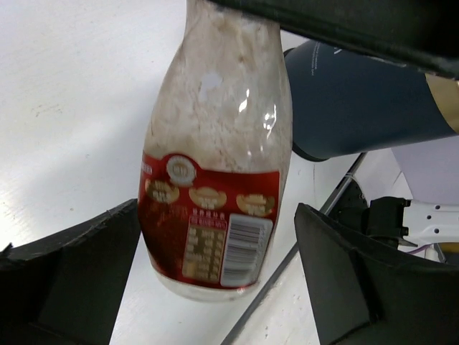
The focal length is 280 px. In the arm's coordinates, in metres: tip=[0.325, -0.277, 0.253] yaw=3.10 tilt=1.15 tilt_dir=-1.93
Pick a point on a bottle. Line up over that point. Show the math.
Bottle: at (216, 162)
Spot straight below the gripper: (218, 206)
Offset right in the picture ~ -0.022 m
Offset up in the picture ~ 0.015 m
Picture right, in the arm's axes = (cos(yaw), sin(yaw)) = (cos(3.10), sin(3.10)) = (-0.999, 0.042)
Picture up, in the arm's axes = (-sin(yaw), cos(yaw)) = (-0.042, -0.999)
Move = offset right * picture right + offset up * picture up = -0.022 * (-0.999, 0.042) + 0.015 * (-0.042, -0.999) = (0.021, -0.016) m
Goal = tip + move = (0.325, -0.277) + (0.021, -0.016) = (0.346, -0.293) m
Length of the move = sqrt(0.021**2 + (-0.016)**2) = 0.026 m
Lined up before moving (within 0.02 m)? 0.026 >= 0.02, so no
